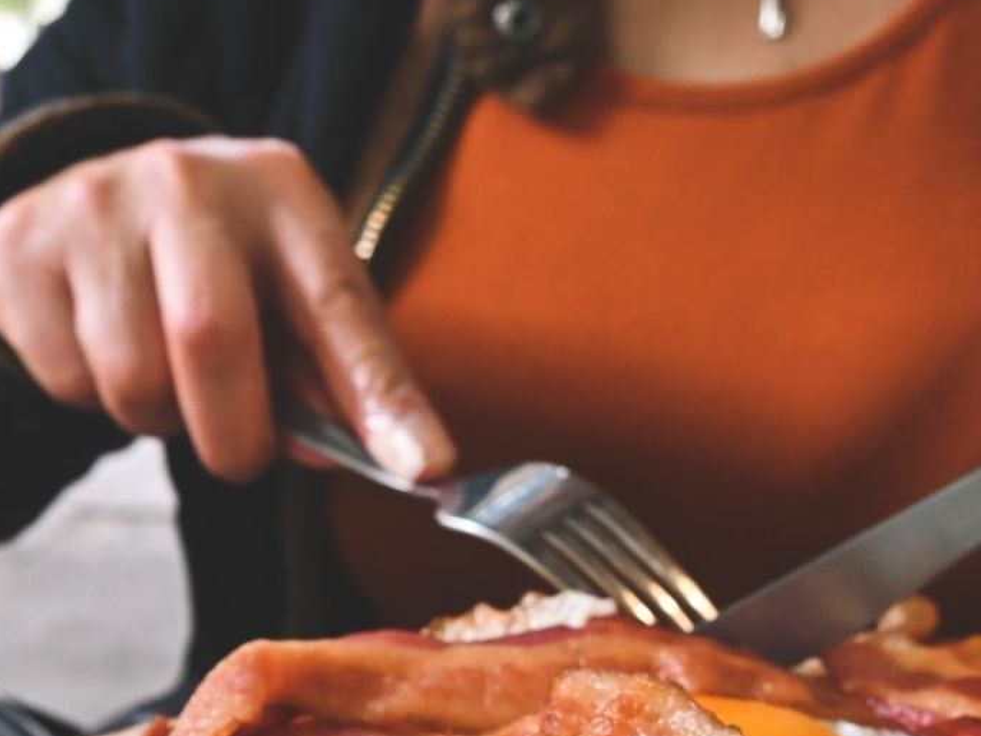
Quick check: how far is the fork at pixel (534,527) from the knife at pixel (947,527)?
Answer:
Around 70 mm
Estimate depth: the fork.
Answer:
Around 355 mm
